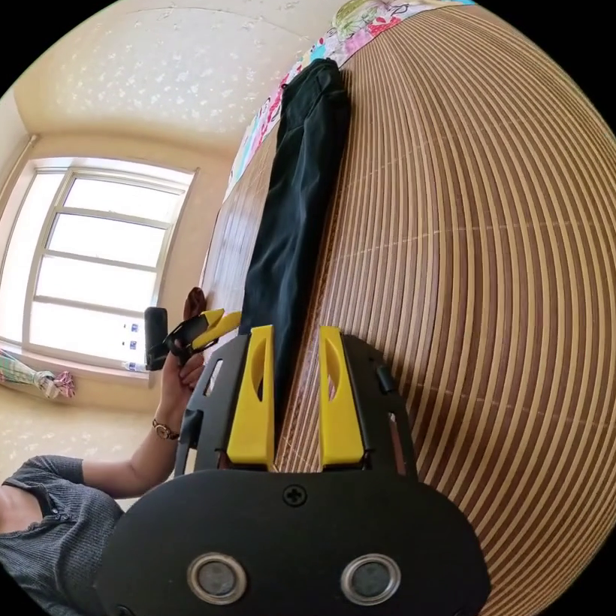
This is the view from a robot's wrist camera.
Q1. How far from the camera would you say the spot at pixel column 143, row 375 is, in feet?
A1. 4 ft

Q2. Give me the depth of the spot at pixel column 175, row 173. Use feet.
A2. 5 ft

Q3. What depth does the camera see the spot at pixel column 146, row 405 at, in feet?
A3. 4 ft

Q4. Say how far the spot at pixel column 119, row 302 is from the spot at pixel column 131, row 186. Use feet.
A4. 3 ft

Q5. which is nearer, the spot at pixel column 119, row 302 or the spot at pixel column 218, row 157
A5. the spot at pixel column 119, row 302

Q6. From where this photo was taken, how far away is the spot at pixel column 131, row 186, in feet?
A6. 4 ft

